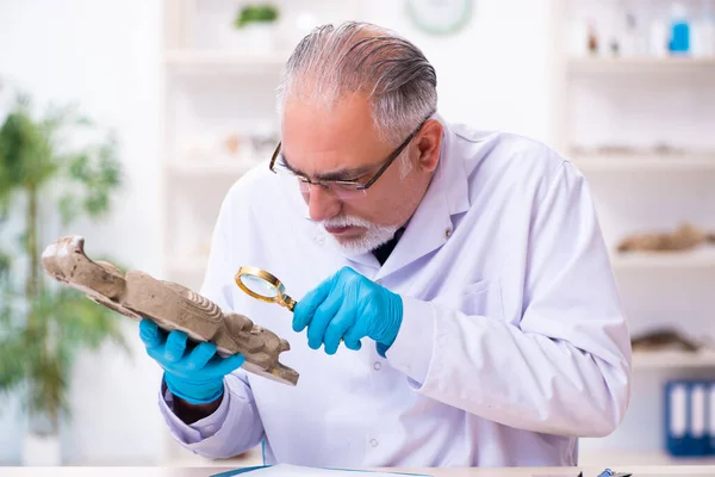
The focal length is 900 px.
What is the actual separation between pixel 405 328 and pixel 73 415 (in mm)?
2753

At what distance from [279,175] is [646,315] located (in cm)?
232

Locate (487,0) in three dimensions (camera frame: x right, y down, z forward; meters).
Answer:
(0.52, -0.95, 3.59)

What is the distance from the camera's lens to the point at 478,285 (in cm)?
151

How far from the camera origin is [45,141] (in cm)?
340

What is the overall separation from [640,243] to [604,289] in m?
2.01

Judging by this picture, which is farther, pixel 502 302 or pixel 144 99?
pixel 144 99

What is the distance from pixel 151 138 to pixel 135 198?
26 cm

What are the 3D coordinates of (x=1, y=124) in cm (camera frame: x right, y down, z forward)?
(-137, -44, 348)

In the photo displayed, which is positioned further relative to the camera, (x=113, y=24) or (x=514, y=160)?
(x=113, y=24)

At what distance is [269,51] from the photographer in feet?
11.0

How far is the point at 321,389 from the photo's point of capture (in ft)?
4.98

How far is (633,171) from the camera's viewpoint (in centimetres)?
348

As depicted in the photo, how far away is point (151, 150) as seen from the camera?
3.71 meters

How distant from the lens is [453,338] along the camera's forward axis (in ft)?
4.41

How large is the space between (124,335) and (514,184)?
8.21ft

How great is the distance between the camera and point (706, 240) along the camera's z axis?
133 inches

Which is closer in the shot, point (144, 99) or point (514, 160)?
point (514, 160)

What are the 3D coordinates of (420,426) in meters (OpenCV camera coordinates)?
(0.10, 0.31, 1.46)

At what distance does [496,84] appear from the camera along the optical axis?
11.8 ft

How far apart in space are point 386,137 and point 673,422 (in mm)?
2435
